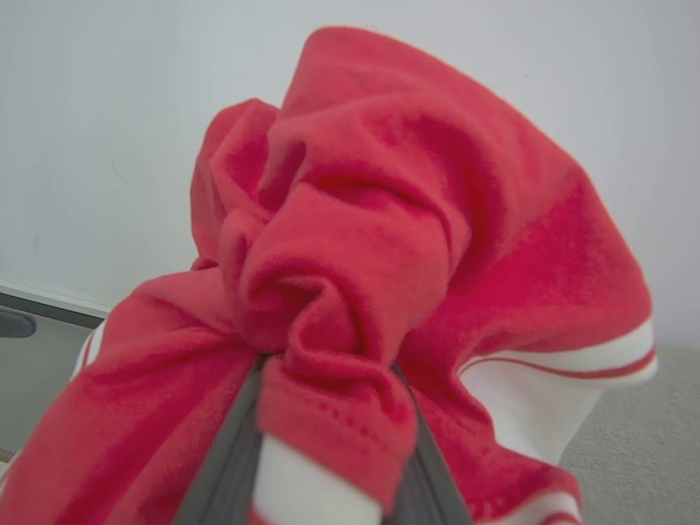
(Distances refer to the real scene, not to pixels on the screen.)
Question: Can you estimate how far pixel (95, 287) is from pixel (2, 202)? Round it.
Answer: Approx. 0.22m.

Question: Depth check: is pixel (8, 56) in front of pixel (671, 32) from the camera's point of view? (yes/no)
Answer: No.

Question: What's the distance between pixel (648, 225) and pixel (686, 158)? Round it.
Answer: Approx. 0.09m.

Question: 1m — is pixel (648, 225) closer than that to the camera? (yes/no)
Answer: Yes.

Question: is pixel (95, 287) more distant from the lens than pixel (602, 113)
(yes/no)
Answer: Yes.

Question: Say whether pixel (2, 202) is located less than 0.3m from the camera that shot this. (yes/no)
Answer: No.

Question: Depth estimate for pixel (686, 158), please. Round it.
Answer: Approx. 0.45m.

